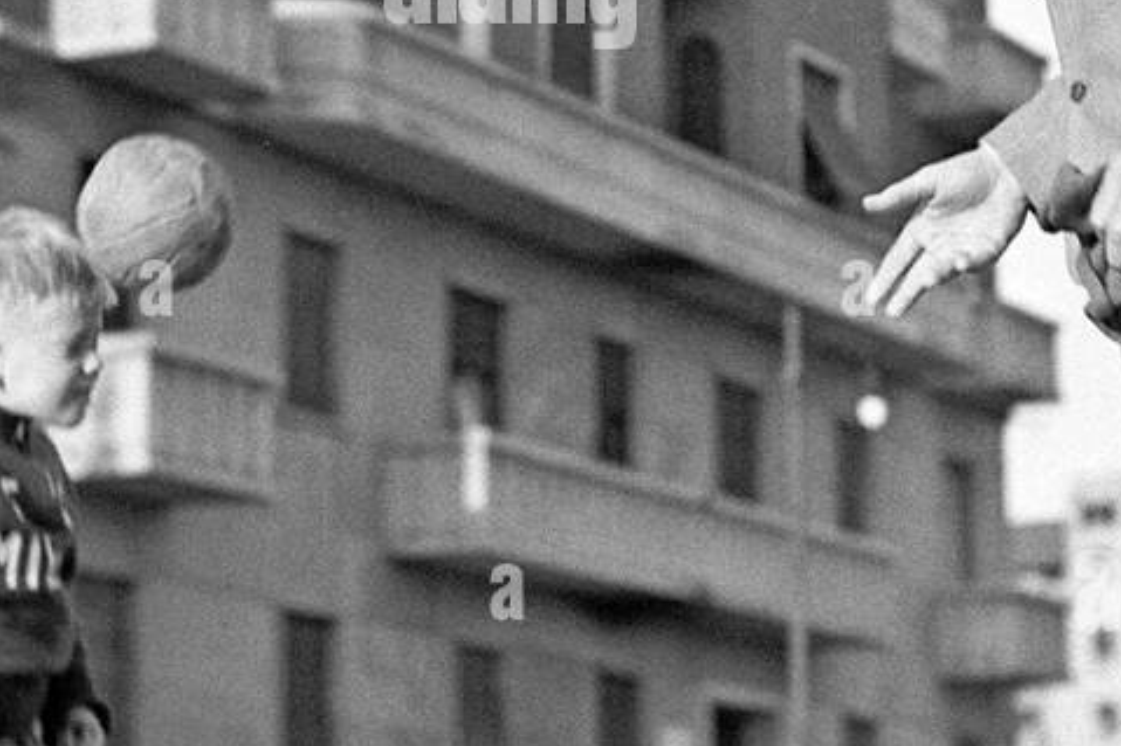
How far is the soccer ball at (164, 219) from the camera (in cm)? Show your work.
Opposite edges: (153, 132), (153, 306)
True size ≈ 22.9 cm
Size in pixels = 306 - 132 = 174 px
Focal length ≈ 4150 px
Distance = focal length * true size / size in pixels = 4150 * 22.9 / 174 = 546.2 cm
